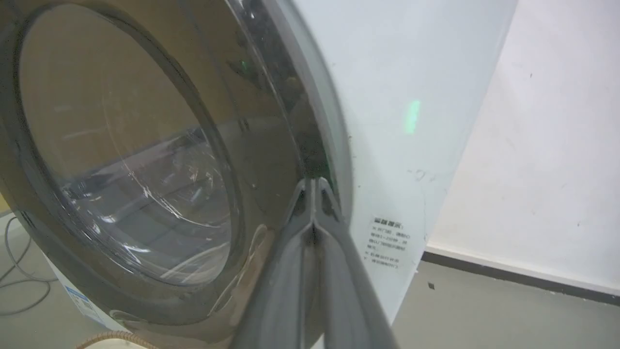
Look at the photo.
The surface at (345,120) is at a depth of 153 mm.
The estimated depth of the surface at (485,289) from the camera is 709 mm.
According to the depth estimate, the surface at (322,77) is 138 mm from the camera.
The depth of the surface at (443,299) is 671 mm.
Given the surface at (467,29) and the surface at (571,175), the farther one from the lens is the surface at (571,175).
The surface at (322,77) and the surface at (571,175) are 802 mm apart.
